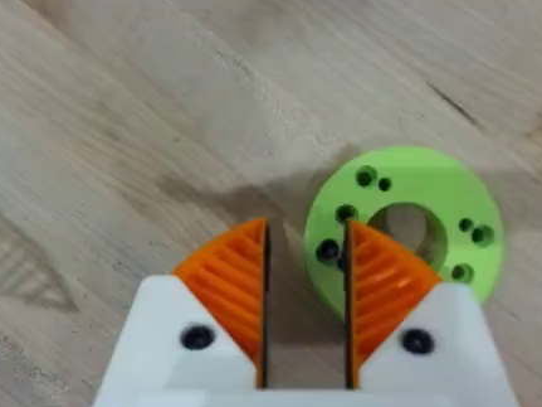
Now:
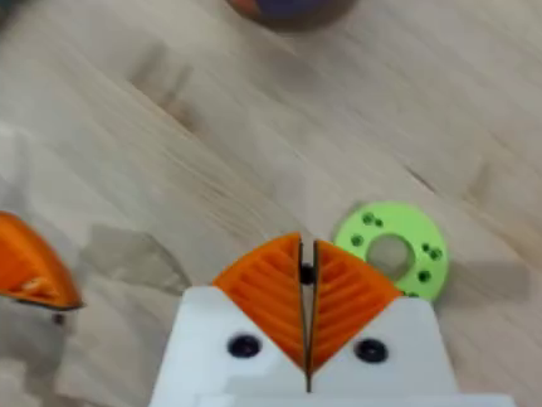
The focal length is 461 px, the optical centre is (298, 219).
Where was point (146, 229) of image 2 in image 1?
out of view
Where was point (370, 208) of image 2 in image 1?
[370, 159]
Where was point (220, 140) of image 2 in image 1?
[108, 40]
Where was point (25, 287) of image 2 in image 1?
out of view
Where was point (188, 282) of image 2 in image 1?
[60, 284]
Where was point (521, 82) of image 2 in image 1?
out of view
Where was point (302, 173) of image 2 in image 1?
[252, 96]
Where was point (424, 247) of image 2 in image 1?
[462, 225]
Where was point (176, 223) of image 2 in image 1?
[39, 187]
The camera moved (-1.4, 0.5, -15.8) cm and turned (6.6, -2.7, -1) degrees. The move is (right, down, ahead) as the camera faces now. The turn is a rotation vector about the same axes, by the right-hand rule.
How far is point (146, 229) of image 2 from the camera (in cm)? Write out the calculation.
In image 1: out of view, so can't triangulate
Depth ≈ 39.3 cm
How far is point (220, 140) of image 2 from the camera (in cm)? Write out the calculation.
In image 1: (108, 40)
Lens distortion: small
With the camera's turn undone = (108, 40) rotated by (-6.6, 2.7, 1) degrees = (142, 98)
Parallax in x = 142 − 220 = -78 px
Pixels from centre = 142 − 298 = -156 px
Depth = (focal length × move right − pixels from centre × move ahead) ÷ parallax = (461 × (-1.4) − (-156) × (-15.8)) ÷ (-78) = (-645.4 − 2464.8) ÷ (-78) = -3110.2 ÷ (-78) = 39.9 cm
